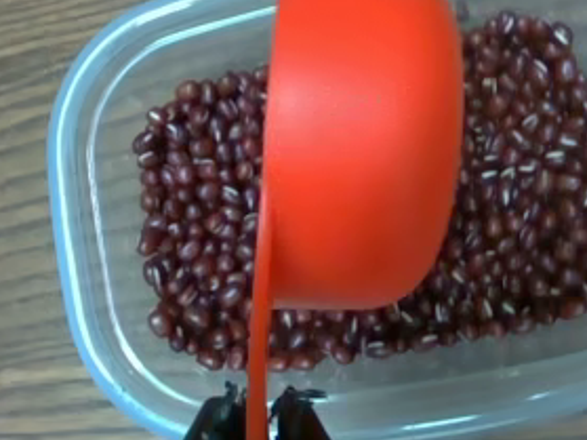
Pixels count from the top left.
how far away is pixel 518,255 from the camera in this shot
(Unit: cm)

19.2 cm.

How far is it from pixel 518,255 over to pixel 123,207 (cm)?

11.1 cm.

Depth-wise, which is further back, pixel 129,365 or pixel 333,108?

Pixel 129,365.

